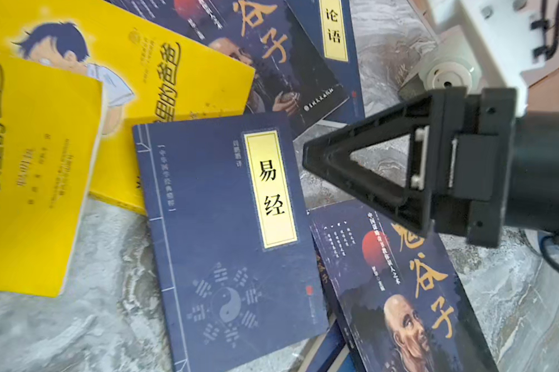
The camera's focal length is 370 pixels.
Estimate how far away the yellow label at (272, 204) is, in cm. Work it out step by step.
Physical size ≈ 9.2 cm
Edges: (259, 132), (280, 244)
Size in pixels = sqrt((280 - 259)^2 + (244 - 132)^2) = 114 px
Distance = focal length * physical size / size in pixels = 370 * 9.2 / 114 = 29.9 cm
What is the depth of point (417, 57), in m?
0.506
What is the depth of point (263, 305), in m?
0.302
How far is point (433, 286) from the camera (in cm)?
36.6
